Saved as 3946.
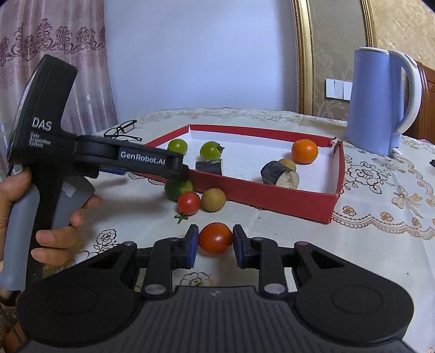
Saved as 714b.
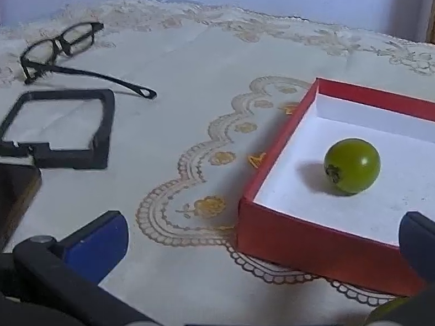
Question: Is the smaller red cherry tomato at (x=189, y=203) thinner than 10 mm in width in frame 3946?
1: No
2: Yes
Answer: 1

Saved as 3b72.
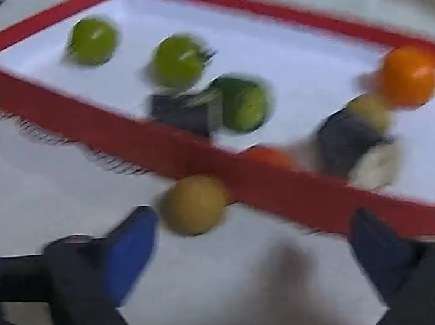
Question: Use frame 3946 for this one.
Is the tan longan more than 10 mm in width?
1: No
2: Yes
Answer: 2

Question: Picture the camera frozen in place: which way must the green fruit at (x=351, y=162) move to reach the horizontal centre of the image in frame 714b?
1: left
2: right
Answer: 1

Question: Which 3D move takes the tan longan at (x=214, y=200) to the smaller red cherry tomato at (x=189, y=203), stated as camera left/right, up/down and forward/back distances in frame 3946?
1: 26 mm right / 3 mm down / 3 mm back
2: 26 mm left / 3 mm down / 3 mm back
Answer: 2

